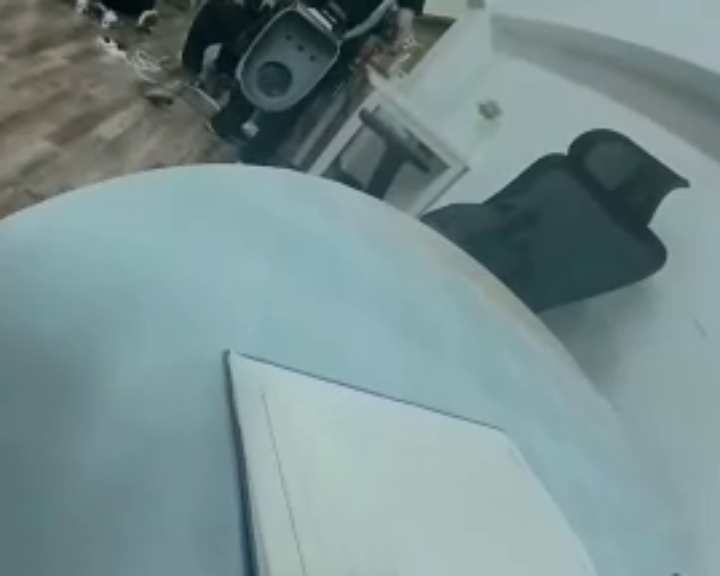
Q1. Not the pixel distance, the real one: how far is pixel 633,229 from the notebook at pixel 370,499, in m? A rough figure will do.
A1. Straight line: 0.96 m.

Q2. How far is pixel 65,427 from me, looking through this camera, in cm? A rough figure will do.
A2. I'd estimate 10 cm.

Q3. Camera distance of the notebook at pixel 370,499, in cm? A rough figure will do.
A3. Looks like 15 cm.

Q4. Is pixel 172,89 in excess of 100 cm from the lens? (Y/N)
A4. Y

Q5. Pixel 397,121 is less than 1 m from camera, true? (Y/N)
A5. N

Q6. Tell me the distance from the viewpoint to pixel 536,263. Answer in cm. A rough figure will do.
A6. 94 cm.

